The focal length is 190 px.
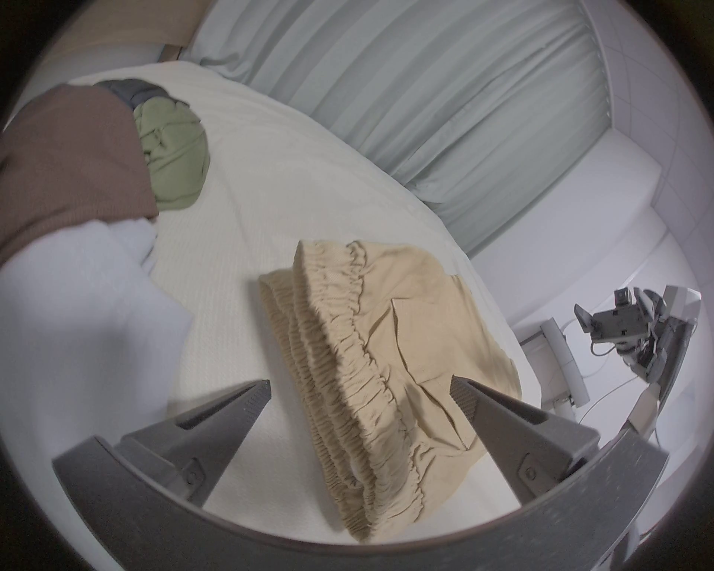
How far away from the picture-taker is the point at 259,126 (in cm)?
28.5

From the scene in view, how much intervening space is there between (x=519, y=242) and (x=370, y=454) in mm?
2312

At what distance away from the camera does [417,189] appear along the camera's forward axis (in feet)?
4.10

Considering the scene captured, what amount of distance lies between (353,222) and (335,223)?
0.141 feet

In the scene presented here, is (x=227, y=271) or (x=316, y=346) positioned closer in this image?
(x=316, y=346)

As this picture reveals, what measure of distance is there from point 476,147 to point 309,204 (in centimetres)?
145.2

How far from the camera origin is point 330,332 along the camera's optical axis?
0.08m

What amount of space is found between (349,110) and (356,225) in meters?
0.97

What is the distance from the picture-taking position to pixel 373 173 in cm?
71.1

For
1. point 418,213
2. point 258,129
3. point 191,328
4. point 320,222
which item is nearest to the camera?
point 191,328

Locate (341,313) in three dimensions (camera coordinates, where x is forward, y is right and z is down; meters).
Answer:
(0.088, -0.007, 0.013)

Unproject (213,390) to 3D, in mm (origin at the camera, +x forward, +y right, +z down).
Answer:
(72, -69, 50)

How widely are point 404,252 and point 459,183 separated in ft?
5.00

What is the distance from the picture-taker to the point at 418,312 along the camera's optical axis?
0.17 m

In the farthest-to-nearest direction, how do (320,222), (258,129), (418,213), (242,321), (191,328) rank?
(418,213) > (258,129) > (320,222) > (242,321) > (191,328)

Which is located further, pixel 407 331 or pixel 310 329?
pixel 407 331

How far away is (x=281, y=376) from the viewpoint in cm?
9.9

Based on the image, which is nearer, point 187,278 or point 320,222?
point 187,278

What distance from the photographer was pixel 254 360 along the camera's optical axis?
0.09 m

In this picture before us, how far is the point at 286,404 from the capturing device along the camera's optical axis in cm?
9.1

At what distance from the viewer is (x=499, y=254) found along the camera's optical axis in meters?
1.74

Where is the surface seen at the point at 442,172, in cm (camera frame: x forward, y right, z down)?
(116.2, 59.7, -79.4)

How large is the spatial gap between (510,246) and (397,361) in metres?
2.24
